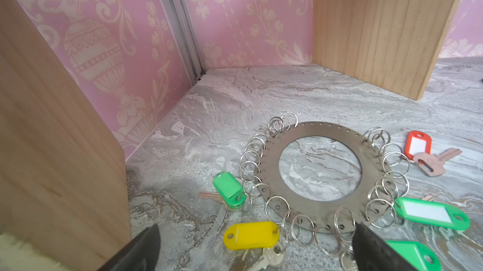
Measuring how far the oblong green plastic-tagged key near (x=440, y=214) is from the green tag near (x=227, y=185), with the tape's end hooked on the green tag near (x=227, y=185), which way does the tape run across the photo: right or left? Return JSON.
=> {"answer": "right"}
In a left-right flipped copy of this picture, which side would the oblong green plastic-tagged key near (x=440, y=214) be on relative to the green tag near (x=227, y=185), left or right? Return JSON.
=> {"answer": "left"}
